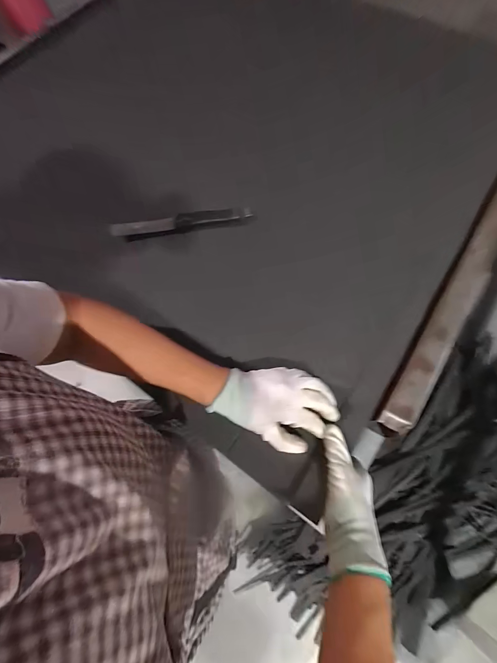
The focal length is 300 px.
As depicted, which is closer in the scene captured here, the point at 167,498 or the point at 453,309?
the point at 167,498

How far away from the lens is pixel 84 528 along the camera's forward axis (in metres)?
0.188

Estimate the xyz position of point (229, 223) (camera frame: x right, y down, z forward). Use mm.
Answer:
(-31, -176, 492)

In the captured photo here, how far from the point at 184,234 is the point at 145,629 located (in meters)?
0.457

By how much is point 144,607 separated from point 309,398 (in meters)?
0.238

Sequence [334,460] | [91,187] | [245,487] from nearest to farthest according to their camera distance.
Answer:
[334,460], [91,187], [245,487]

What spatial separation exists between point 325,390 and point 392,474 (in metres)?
0.712

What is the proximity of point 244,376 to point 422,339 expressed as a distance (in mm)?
253

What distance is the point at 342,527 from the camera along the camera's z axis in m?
0.306

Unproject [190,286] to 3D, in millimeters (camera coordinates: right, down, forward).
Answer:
(-110, -86, 579)

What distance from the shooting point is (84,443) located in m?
0.221

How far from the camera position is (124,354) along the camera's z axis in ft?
1.191

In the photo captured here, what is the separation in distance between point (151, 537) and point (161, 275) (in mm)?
410

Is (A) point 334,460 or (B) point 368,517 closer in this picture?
(B) point 368,517

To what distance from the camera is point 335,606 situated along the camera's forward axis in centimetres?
26.6

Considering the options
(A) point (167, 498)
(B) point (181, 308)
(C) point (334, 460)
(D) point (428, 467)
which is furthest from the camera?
(D) point (428, 467)

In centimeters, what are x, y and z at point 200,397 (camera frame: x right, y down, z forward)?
(-6.1, 8.4, 38.2)

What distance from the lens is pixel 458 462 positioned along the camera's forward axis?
2.952 ft

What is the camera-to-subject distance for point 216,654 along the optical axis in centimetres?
91.6

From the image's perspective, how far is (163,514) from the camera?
0.283m

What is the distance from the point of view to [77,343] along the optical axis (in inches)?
13.49

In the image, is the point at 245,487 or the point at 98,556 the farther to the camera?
the point at 245,487

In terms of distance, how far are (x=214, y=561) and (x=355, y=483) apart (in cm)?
23.0
